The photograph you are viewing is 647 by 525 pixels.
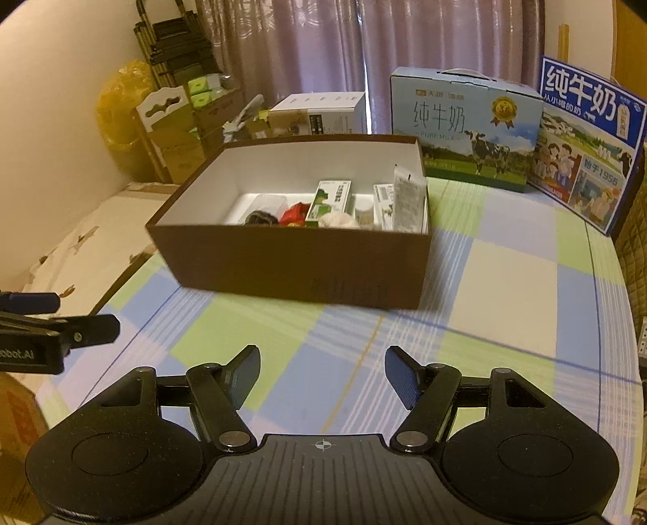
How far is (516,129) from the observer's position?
1.316 feet

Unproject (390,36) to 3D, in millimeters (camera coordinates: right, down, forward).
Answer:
(314, -1146, 1056)

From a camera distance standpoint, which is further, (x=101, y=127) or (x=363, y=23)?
(x=101, y=127)

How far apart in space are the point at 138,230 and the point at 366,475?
132.6 centimetres

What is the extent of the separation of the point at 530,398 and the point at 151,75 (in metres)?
1.835

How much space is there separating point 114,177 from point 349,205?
5.188 ft

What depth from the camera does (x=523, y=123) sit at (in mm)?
387

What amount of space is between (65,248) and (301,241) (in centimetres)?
154.5

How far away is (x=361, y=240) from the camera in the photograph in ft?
0.938

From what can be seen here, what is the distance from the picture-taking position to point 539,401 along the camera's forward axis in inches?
2.47

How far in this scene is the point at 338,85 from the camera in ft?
4.489

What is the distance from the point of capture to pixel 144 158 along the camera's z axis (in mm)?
1300

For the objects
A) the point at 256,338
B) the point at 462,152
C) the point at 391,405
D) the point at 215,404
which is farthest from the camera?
the point at 462,152

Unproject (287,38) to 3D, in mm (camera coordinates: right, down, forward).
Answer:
(-194, -1303, 1240)

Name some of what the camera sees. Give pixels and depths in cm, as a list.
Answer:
- box (291,263): 32.9 cm

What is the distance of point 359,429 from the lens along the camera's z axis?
0.264 m

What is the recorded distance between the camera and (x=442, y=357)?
306 millimetres

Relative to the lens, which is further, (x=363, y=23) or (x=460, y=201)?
(x=363, y=23)
